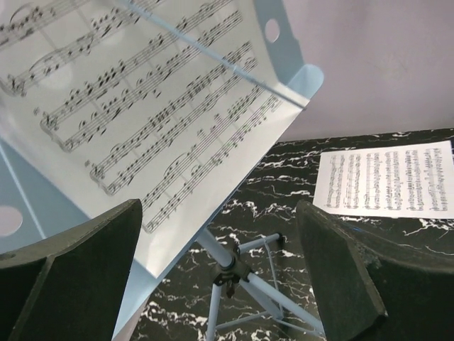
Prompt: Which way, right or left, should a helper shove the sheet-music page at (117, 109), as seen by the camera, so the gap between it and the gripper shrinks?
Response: right

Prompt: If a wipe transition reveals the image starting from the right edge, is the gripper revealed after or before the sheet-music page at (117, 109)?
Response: before

